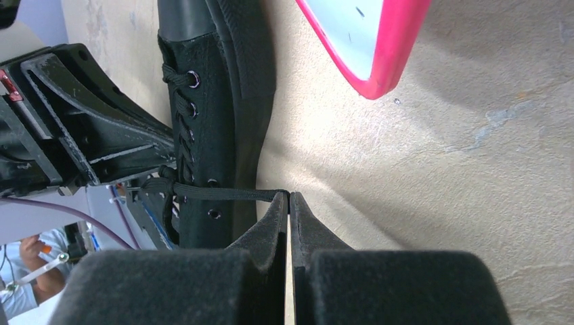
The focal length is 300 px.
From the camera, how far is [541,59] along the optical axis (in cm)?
8.7

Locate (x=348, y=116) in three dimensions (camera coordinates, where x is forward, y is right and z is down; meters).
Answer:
(0.141, 0.027, -0.025)

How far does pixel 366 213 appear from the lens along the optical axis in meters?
0.148

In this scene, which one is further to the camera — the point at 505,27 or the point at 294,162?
the point at 294,162

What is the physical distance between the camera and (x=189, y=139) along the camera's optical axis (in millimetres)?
171

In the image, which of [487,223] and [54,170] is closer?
[487,223]

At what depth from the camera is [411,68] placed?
0.114 metres

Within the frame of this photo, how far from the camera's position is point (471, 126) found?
10.4cm

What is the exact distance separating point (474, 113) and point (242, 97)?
10.8 centimetres

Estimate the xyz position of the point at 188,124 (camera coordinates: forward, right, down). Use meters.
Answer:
(0.171, -0.061, -0.025)

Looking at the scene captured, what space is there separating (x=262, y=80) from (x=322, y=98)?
3.6 centimetres

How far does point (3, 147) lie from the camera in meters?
0.214

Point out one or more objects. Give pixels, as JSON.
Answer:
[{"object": "black lace", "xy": [223, 194]}]

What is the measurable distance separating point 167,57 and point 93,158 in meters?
0.113

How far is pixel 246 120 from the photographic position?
166 millimetres

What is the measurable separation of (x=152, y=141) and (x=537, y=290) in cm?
24.3

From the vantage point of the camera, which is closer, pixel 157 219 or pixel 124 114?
pixel 124 114

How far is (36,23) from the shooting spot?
0.538 meters
